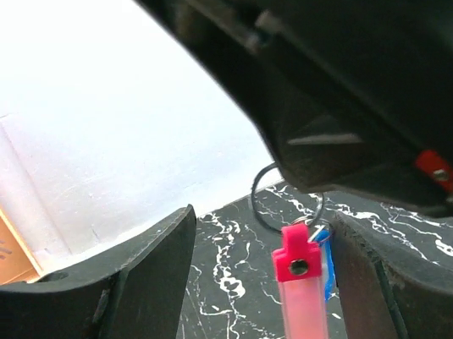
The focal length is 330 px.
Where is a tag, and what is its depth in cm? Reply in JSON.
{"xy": [298, 261], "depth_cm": 12.7}
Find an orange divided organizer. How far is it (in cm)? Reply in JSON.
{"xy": [19, 267], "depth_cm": 48.1}
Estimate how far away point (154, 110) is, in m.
0.51
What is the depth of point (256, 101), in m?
0.09
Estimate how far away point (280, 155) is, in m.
0.11
